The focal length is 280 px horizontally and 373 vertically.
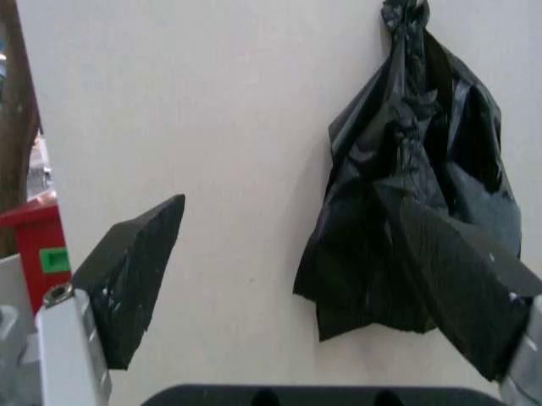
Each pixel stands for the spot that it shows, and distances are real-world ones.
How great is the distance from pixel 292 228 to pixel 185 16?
283 mm

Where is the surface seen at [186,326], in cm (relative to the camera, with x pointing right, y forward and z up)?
(-13.7, 45.5, -15.4)

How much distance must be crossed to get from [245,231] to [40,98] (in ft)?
1.016

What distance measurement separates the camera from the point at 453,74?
1.205ft

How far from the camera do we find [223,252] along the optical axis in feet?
1.451

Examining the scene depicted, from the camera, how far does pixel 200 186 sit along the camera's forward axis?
417mm

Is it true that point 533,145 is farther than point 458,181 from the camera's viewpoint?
Yes

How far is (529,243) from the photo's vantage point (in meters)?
0.538

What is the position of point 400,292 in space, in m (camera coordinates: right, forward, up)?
(0.228, 0.473, -0.115)

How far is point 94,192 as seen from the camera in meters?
0.393

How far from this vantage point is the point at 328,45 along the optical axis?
409mm

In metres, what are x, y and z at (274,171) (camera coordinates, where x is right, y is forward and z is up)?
(0.009, 0.431, 0.039)

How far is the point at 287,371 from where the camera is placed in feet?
1.655

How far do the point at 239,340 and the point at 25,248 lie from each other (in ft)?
1.440

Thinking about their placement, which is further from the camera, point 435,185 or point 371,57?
point 371,57

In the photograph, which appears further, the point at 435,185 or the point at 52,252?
the point at 52,252

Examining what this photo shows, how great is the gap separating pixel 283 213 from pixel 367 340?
10.20 inches

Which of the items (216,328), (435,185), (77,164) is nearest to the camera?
(435,185)

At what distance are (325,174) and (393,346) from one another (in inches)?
11.88

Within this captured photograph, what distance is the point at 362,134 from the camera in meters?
0.379

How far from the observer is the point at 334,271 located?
432 millimetres

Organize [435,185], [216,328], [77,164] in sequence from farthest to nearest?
[216,328], [77,164], [435,185]

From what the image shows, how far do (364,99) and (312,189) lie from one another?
129 mm
